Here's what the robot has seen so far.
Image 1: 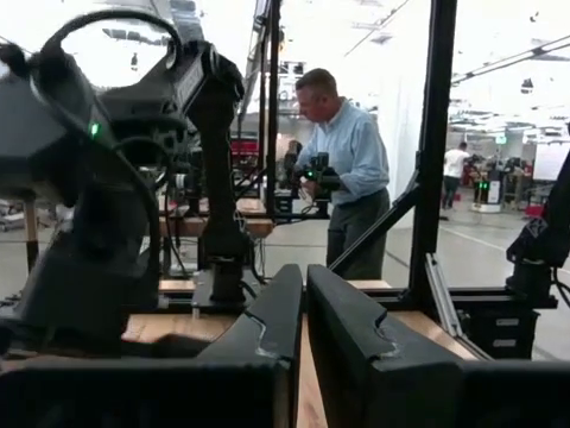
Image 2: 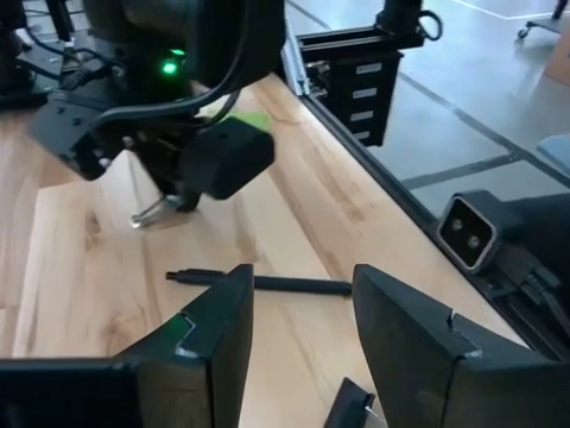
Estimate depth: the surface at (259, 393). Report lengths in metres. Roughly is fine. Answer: around 0.2 m
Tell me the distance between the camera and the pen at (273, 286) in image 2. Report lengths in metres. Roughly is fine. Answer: around 0.3 m
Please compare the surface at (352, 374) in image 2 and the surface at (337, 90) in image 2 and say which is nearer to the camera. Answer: the surface at (352, 374) in image 2
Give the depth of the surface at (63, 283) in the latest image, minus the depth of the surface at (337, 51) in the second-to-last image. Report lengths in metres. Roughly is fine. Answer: -4.4 m
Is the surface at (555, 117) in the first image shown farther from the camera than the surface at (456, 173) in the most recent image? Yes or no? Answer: yes
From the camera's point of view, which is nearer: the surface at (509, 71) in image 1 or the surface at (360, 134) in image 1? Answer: the surface at (360, 134) in image 1
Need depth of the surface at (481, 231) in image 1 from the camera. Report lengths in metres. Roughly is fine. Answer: around 4.7 m
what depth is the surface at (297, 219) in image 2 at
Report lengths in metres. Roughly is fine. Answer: around 0.3 m
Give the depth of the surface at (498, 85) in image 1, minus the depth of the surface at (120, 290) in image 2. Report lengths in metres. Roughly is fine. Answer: 4.4 m
